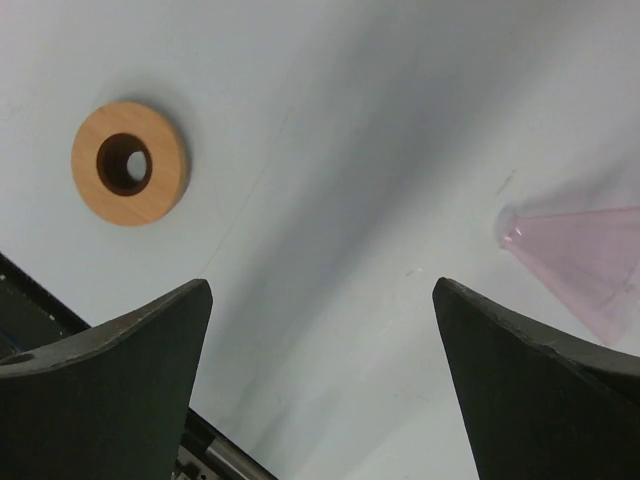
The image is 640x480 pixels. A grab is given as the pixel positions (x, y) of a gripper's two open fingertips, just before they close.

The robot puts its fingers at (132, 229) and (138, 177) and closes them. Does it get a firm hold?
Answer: Yes

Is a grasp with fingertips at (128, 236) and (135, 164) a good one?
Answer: Yes

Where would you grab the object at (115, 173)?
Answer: [[137, 95], [137, 165]]

